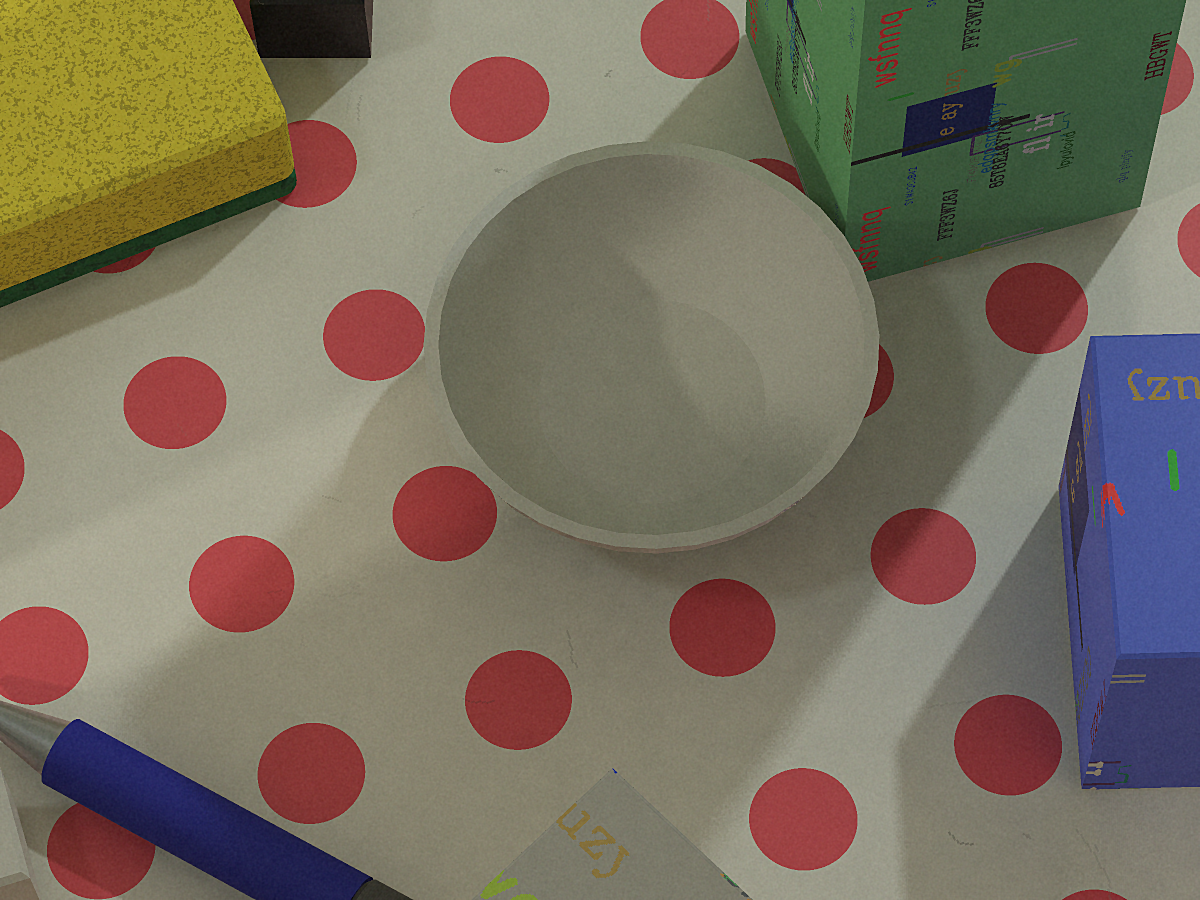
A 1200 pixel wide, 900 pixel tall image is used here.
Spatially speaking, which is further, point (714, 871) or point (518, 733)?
point (518, 733)

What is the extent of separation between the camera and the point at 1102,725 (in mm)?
775

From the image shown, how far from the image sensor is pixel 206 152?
83.8 cm

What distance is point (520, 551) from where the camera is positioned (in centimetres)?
83.2

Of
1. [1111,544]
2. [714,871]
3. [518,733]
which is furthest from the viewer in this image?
[518,733]

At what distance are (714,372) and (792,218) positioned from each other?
3.7 cm

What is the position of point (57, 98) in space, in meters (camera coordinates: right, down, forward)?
(-0.114, -0.074, 0.842)

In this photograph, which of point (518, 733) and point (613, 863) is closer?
point (613, 863)

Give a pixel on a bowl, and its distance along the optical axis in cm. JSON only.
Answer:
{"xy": [651, 346], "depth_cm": 84.7}

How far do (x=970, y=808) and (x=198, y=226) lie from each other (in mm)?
208

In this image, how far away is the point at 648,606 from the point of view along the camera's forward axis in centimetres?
82.6

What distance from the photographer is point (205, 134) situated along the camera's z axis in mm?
838

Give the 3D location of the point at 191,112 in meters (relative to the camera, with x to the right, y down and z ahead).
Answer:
(-0.085, -0.071, 0.841)

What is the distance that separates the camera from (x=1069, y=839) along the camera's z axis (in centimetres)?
80.3

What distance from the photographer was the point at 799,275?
837 mm

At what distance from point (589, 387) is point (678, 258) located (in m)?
0.03

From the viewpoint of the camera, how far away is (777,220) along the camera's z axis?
83.6 cm

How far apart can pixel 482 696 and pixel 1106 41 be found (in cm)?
18.2
